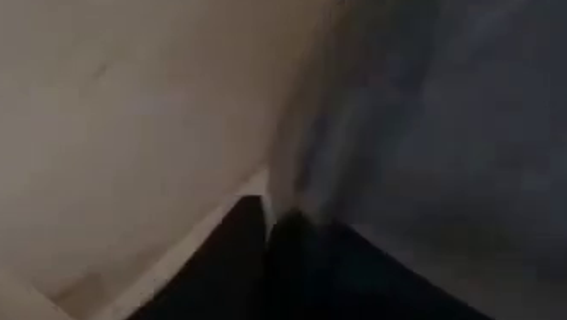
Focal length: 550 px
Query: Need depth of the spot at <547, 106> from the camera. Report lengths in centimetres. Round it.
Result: 16 cm
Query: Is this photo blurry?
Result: Yes, the photo is blurry.
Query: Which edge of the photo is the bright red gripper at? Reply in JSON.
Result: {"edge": "bottom", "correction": "the gripper is black, not bright red"}
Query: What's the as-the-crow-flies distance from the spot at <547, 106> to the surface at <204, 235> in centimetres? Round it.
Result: 11 cm
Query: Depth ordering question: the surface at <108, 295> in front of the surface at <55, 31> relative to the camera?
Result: no
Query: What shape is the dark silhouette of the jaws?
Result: Roughly triangular, widening downwards
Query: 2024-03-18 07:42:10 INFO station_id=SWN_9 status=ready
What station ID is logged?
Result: The logged station ID is SWN_9.
